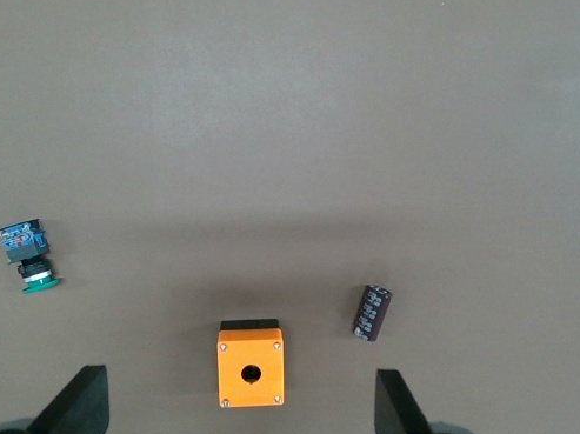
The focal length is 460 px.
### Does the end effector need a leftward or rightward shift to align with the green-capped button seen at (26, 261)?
left

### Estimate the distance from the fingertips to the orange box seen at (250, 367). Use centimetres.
36.3 centimeters

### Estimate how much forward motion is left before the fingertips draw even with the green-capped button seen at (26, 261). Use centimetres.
34.0 centimeters

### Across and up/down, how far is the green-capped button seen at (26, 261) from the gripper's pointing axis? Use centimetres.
26.3 centimeters left; 3.2 centimeters down

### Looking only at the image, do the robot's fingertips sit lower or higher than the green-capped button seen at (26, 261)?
lower

